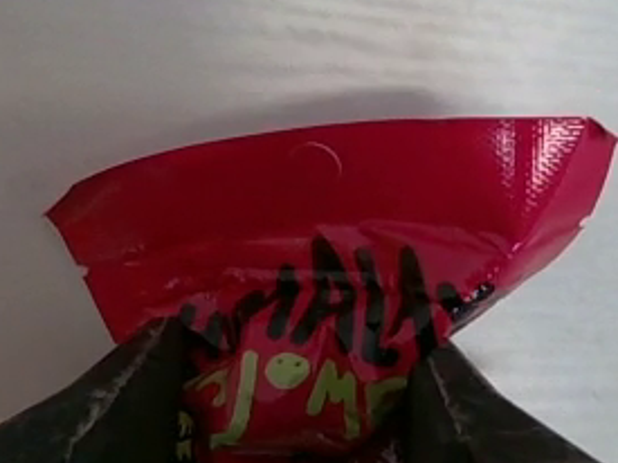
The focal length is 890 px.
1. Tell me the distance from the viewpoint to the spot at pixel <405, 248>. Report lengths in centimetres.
Maybe 13.2 centimetres.
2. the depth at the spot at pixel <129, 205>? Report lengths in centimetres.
13.5 centimetres from the camera.
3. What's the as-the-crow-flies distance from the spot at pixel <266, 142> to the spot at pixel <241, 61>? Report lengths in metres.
~0.019 metres
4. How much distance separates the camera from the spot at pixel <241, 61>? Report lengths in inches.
Its depth is about 5.6 inches.
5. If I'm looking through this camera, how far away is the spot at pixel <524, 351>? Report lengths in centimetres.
That's 16.4 centimetres.
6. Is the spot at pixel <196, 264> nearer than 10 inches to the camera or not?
yes
